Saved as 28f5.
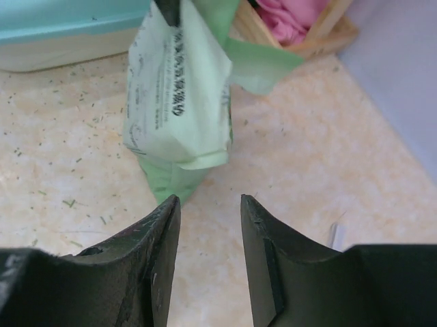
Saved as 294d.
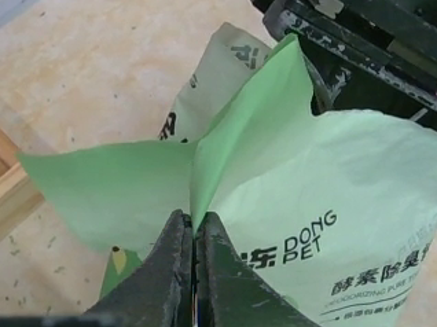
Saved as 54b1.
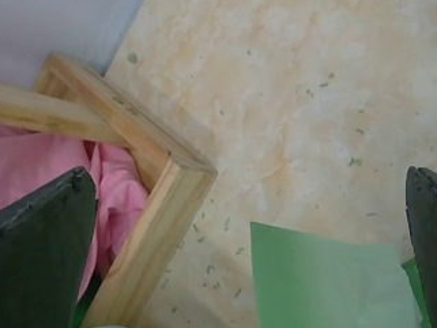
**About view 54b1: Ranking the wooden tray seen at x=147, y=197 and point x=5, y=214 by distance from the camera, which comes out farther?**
Looks like the wooden tray seen at x=147, y=197.

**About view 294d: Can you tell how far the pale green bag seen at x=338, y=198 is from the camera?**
It's roughly 21.6 centimetres from the lens.

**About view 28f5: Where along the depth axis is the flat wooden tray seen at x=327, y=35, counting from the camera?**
Somewhere near 54.4 centimetres.

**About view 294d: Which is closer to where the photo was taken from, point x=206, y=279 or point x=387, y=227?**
Point x=206, y=279, I think.

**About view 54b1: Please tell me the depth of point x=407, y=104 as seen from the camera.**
39.5 centimetres or so.

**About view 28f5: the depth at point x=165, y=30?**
It's about 26.8 centimetres away.

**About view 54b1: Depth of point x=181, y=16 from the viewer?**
54.3 centimetres, roughly.

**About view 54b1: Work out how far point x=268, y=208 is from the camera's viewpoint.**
About 45.7 centimetres from the camera.

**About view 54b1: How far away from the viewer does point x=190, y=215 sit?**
49.7 centimetres, roughly.

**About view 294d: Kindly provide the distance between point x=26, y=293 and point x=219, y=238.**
~37.1 centimetres

